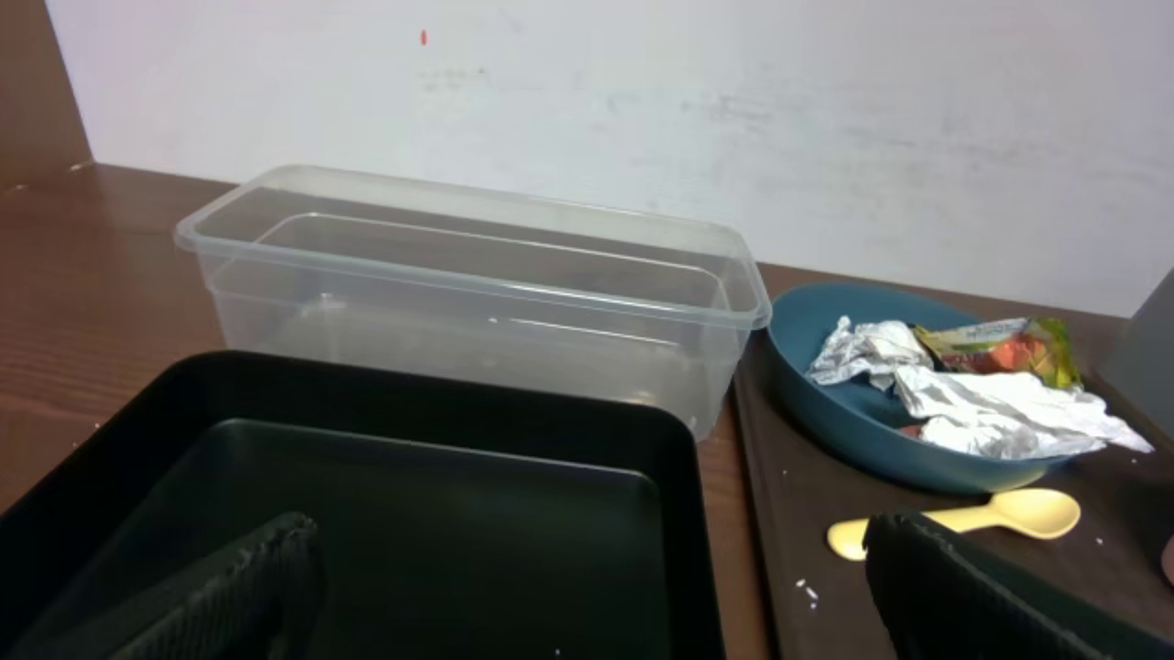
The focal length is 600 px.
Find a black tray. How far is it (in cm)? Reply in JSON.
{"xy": [503, 501], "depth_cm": 30.6}
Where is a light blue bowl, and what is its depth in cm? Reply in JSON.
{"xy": [853, 415], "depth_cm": 33.1}
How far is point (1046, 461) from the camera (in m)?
0.32
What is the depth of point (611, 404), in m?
0.32
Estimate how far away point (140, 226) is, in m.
0.51
